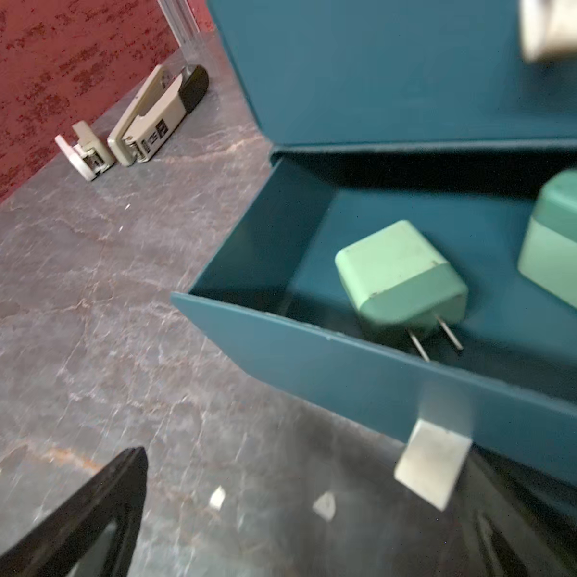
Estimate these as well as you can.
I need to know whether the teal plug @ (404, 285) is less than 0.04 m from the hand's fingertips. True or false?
false
